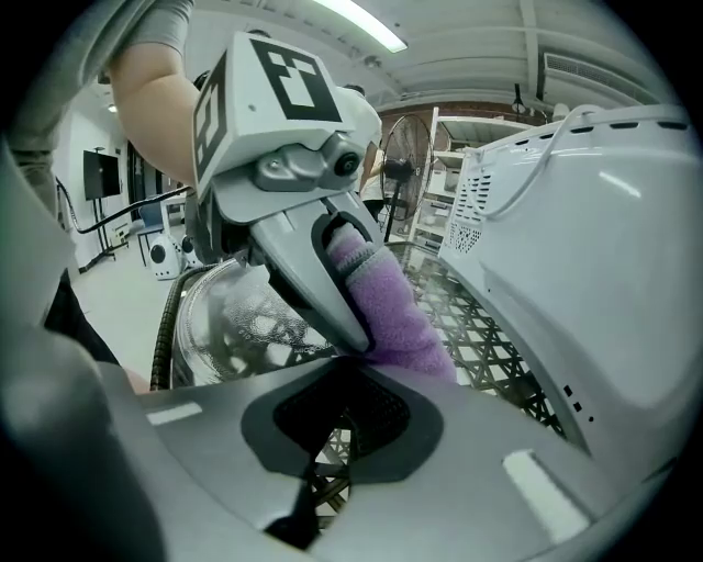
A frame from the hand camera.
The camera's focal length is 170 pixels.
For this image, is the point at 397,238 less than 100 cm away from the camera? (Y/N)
N
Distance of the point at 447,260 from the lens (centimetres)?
That's 31.2 cm.
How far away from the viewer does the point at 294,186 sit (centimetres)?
Depth: 9.7 cm.
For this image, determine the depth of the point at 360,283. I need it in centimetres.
Looks like 10.6 cm.
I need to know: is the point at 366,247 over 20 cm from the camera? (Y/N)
N
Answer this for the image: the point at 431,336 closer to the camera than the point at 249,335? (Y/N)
Y
